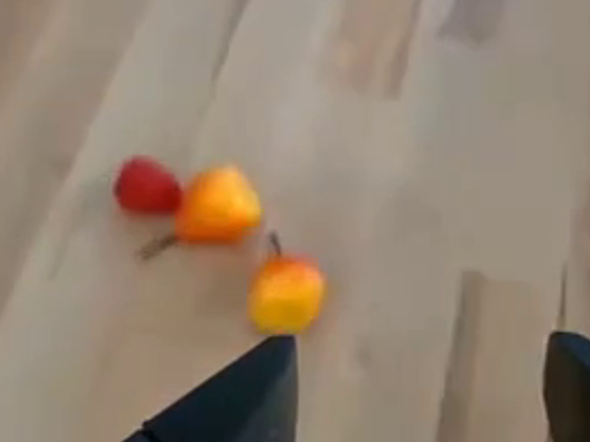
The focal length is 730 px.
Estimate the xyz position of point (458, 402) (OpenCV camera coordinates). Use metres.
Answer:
(0.065, 0.072, 0.283)

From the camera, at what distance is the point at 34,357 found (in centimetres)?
29.0

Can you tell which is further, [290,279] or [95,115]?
[95,115]

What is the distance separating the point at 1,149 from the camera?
33.5 cm

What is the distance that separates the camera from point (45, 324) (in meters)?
0.297

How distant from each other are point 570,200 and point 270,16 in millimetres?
174

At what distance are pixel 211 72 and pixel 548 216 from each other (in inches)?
6.77

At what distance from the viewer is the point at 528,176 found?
0.335 metres

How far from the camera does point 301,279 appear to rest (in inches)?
11.01

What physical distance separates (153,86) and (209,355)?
135 mm

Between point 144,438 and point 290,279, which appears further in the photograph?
point 290,279

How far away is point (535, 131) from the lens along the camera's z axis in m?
0.347

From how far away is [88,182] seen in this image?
328mm

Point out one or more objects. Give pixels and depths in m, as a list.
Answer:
- red berry (144, 187): 0.308 m

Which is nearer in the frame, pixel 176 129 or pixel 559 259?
pixel 559 259

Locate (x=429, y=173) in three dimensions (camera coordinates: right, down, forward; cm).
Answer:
(6.2, -2.2, 33.4)

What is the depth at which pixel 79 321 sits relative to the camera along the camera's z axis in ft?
0.975

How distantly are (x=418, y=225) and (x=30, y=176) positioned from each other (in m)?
0.169
